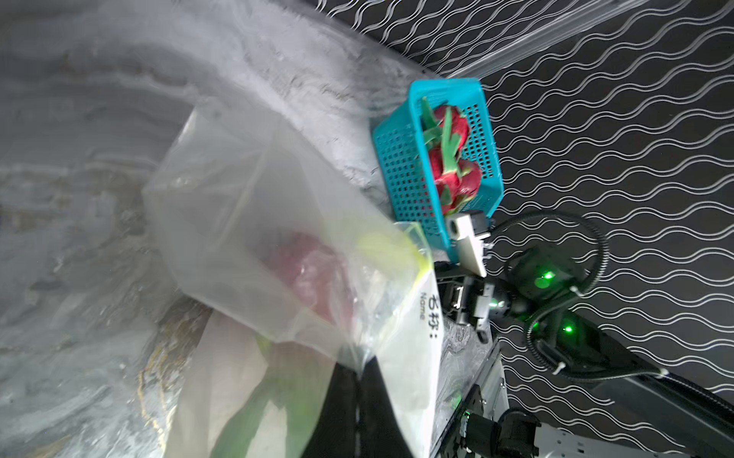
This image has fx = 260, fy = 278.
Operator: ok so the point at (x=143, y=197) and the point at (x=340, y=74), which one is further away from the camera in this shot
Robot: point at (x=340, y=74)
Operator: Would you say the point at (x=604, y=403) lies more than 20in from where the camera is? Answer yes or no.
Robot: yes
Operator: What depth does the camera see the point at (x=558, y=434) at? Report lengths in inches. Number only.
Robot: 18.3
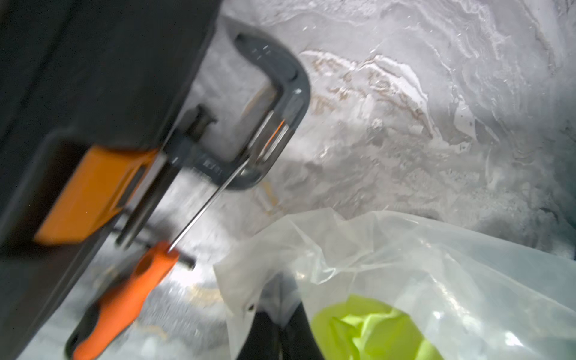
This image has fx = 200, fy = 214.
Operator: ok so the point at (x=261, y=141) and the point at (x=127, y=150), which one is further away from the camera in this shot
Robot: point at (x=261, y=141)
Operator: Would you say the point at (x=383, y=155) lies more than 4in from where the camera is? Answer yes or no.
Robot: yes
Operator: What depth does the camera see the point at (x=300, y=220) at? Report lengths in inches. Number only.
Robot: 6.1
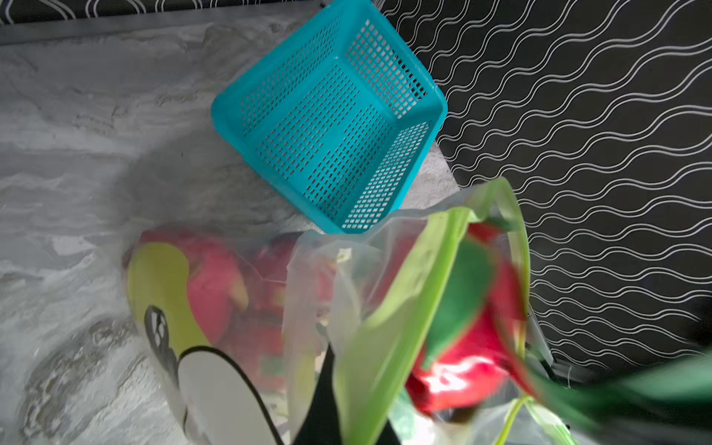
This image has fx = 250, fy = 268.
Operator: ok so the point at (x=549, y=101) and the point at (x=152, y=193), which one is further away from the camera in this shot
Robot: point at (x=549, y=101)
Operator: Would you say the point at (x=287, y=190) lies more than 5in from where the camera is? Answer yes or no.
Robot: yes
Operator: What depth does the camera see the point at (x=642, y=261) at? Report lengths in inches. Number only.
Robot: 17.9
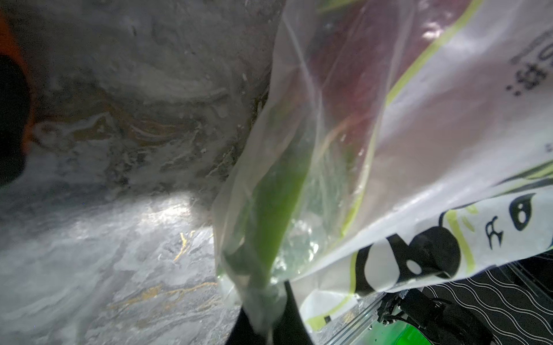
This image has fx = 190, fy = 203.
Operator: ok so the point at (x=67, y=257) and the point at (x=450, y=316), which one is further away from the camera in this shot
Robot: point at (x=450, y=316)
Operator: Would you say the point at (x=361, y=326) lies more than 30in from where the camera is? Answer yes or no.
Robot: no
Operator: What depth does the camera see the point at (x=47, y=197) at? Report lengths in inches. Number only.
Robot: 3.1
